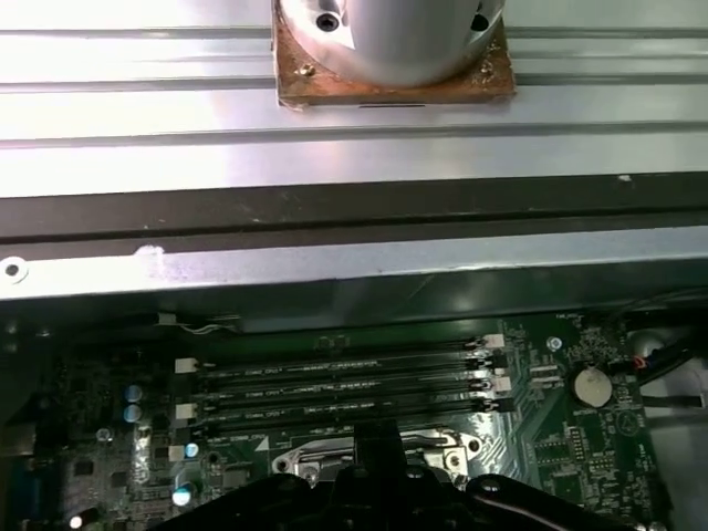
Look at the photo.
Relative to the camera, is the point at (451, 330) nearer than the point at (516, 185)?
Nope.
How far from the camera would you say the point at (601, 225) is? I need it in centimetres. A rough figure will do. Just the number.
9
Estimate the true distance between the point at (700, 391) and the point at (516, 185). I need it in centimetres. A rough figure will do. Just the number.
25
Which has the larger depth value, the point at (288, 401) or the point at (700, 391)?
point at (700, 391)
